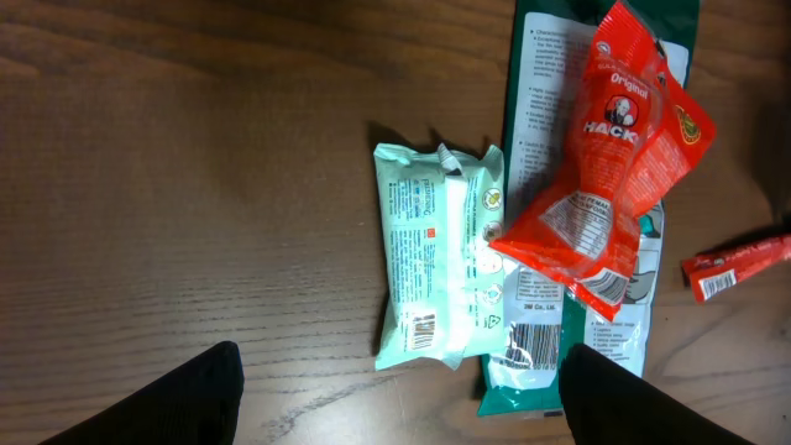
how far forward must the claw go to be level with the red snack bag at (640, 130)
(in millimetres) The forward offset of the red snack bag at (640, 130) from the gripper's fingertips along the gripper's pointing direction is 141 mm.
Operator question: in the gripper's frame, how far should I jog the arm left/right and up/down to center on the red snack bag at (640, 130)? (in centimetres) To line the gripper up with the red snack bag at (640, 130) in its own frame, it should move 12.9 cm right and 2.3 cm up.
